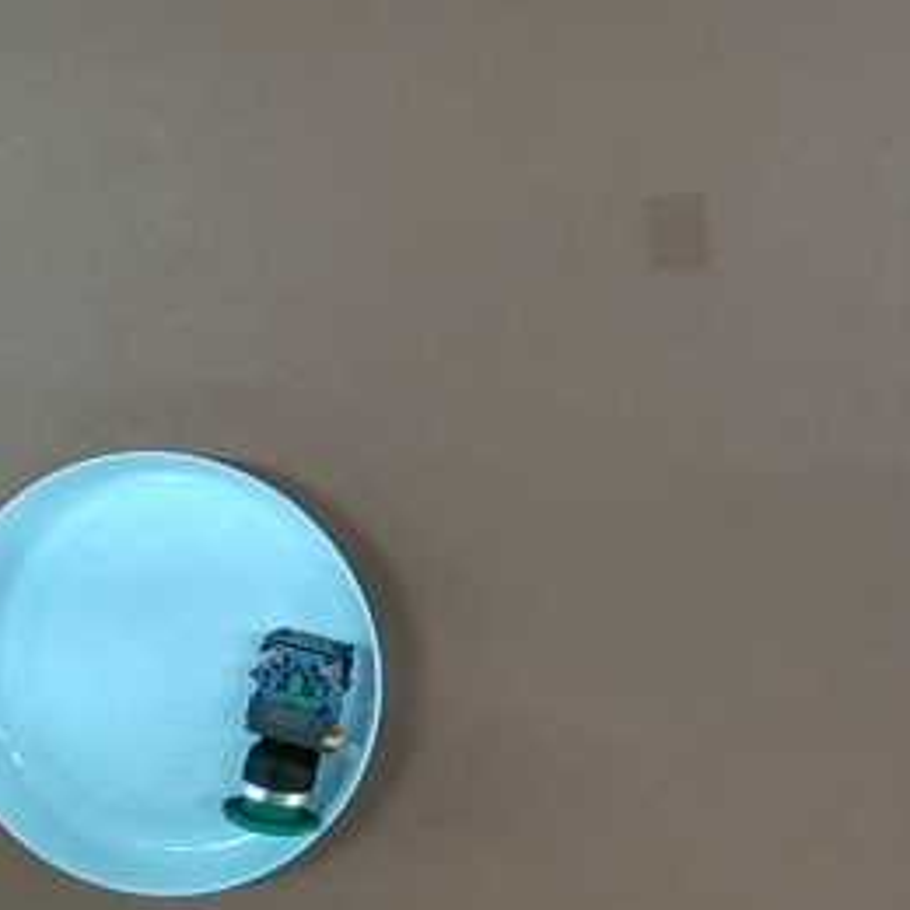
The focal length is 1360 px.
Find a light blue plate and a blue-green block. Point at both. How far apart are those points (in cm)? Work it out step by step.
Light blue plate: at (71, 750), depth ~ 57.3 cm
Blue-green block: at (292, 722), depth ~ 53.8 cm
Offset across the image ~ 10.4 cm
Depth offset = 57.3 - 53.8 = 3.5 cm
Straight-line distance = sqrt(offset across the image**2 + depth offset**2) = sqrt(10.4**2 + 3.5**2) = 11.0 cm
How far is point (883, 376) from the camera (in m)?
0.544
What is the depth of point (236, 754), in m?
0.569
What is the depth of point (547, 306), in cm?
54.6
